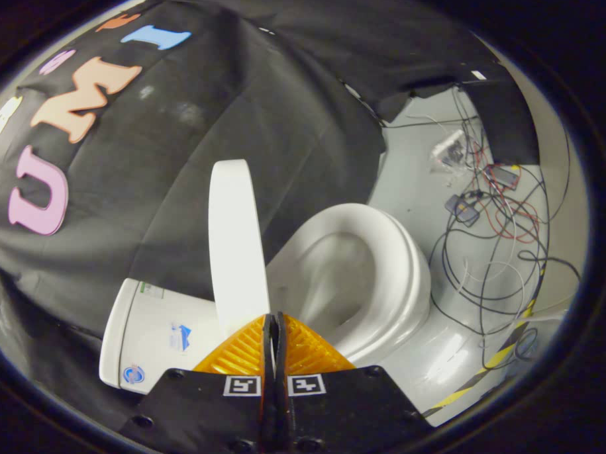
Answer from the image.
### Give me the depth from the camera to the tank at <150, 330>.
Around 12.0 inches

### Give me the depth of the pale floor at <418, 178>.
Around 29.7 inches

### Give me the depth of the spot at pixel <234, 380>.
Around 2.3 inches

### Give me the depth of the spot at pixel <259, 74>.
Around 24.1 inches

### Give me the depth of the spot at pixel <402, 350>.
Around 18.8 inches

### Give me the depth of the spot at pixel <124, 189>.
Around 18.7 inches

